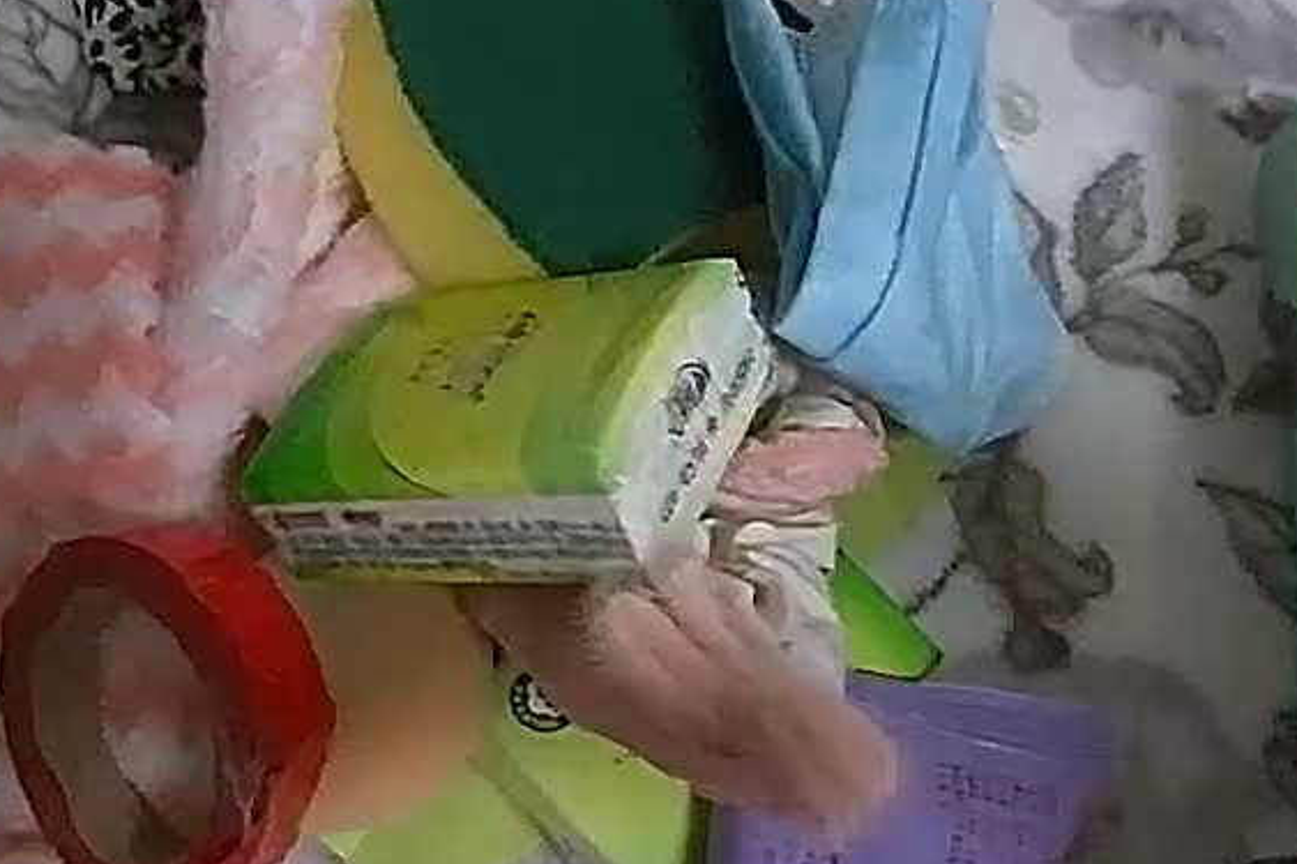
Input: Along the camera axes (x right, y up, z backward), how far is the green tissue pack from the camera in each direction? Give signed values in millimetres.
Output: -11, 4, -181
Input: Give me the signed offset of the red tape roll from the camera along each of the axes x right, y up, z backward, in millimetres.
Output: -54, -16, -187
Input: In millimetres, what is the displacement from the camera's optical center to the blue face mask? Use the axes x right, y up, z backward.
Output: 48, 26, -206
